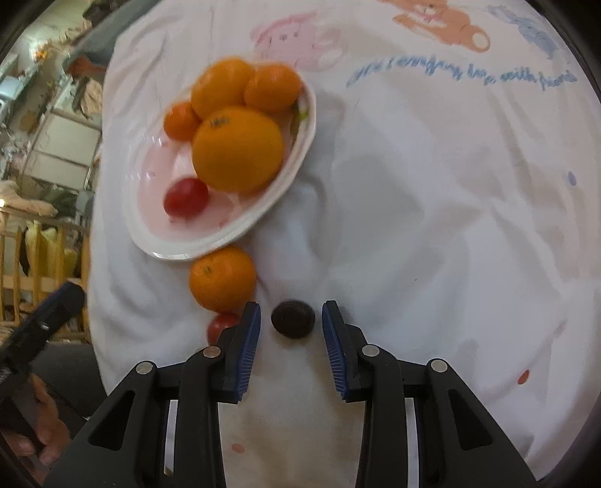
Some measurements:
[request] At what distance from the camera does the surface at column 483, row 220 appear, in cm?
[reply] Close to 9.6 cm.
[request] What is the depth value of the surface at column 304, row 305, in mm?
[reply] 129 mm, roughly.
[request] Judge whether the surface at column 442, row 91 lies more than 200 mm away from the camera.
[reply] Nope
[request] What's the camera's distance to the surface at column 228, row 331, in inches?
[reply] That's 3.8 in.
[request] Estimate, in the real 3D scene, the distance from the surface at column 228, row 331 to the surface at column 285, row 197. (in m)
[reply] About 0.091 m, straight-line.
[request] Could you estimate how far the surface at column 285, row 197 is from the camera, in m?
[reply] Estimated at 0.148 m.
